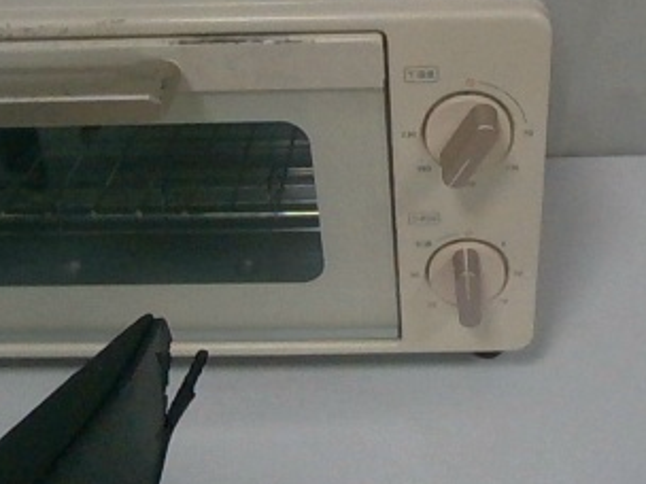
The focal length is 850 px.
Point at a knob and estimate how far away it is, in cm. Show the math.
Location: (466, 141)
Edge pixels: (432, 153), (508, 115)
Size in pixels = sqrt((508 - 432)^2 + (153 - 115)^2) = 85 px
Real size ≈ 3.5 cm
Depth = focal length * real size / size in pixels = 850 * 3.5 / 85 = 35.0 cm
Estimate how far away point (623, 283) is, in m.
0.487
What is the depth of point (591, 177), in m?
0.579
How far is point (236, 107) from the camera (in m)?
0.335
